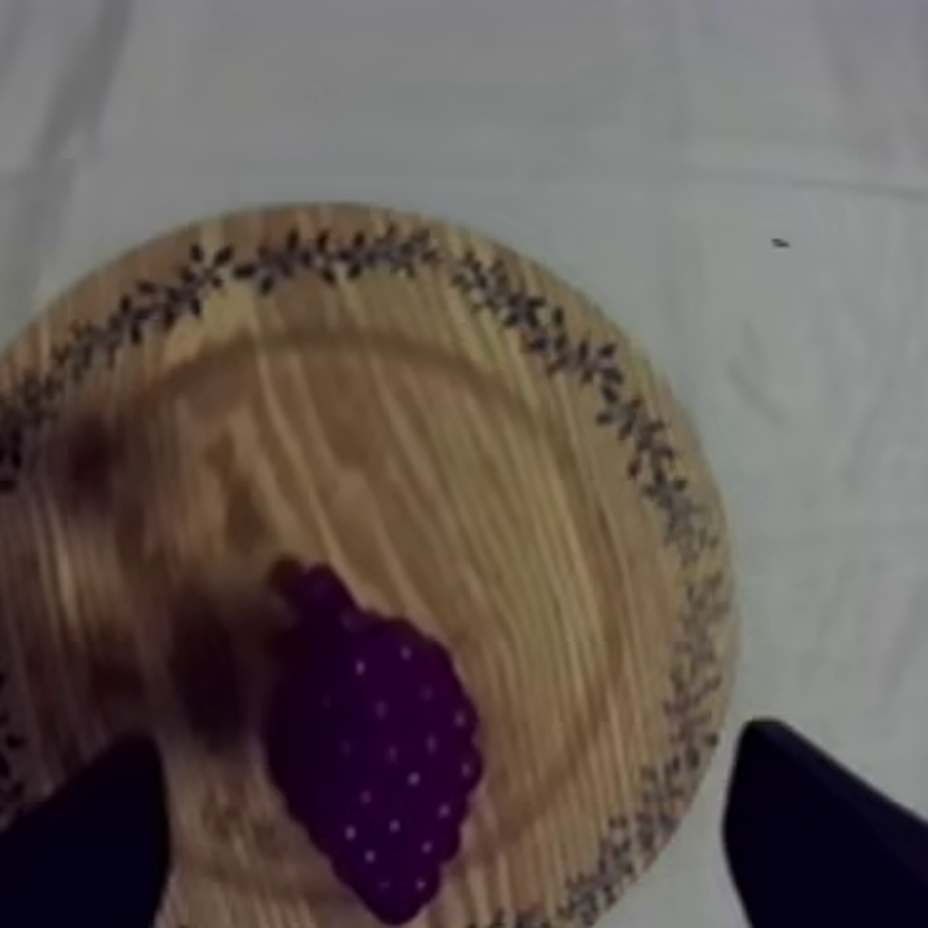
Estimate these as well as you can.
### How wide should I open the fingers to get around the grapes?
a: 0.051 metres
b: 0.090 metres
b

